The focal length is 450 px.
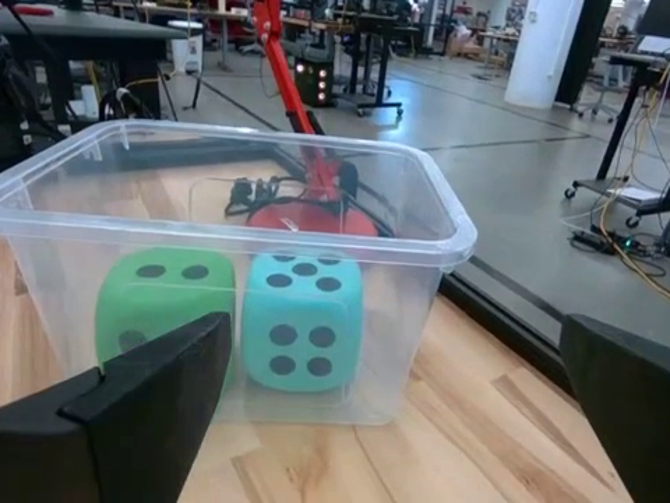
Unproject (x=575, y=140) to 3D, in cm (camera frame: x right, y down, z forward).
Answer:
(263.2, -121.2, 482.3)

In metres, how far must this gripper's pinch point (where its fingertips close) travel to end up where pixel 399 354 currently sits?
0.168

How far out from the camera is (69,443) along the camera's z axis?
57mm

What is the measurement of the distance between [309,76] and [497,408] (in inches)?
204.36

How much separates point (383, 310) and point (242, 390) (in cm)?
10.6

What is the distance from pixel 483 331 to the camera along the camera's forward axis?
408 millimetres

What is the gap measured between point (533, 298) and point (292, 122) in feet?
6.202

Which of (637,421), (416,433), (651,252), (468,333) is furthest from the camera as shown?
(651,252)

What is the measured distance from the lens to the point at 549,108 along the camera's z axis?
19.014 ft

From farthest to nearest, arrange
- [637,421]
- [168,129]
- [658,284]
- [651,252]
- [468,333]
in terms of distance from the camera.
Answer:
[651,252]
[658,284]
[468,333]
[168,129]
[637,421]

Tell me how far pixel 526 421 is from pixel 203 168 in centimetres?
31.8

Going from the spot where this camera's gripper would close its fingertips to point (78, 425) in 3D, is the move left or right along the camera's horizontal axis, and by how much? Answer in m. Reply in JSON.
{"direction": "left", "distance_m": 0.048}

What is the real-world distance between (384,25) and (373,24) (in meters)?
0.117

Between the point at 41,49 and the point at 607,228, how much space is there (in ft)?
10.023

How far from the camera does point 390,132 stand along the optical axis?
434.5 centimetres

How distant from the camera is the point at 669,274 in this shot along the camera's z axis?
2.413 m

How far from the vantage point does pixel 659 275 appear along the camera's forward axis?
2405 mm

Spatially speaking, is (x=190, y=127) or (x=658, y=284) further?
(x=658, y=284)

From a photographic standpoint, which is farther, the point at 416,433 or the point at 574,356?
the point at 416,433

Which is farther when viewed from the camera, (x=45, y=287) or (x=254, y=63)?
(x=254, y=63)

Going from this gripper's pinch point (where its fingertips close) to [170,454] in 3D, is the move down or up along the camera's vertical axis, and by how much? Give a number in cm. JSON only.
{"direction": "down", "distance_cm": 1.7}

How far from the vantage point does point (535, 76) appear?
5.384 meters

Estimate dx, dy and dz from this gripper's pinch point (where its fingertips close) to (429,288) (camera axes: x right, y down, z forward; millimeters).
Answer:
(35, 1, 132)

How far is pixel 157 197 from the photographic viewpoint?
1.276ft

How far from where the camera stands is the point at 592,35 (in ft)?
17.211

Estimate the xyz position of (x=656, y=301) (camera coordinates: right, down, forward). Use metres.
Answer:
(1.595, 0.246, 2.160)

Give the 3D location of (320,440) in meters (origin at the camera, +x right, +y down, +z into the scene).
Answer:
(-0.009, 0.123, 0.294)
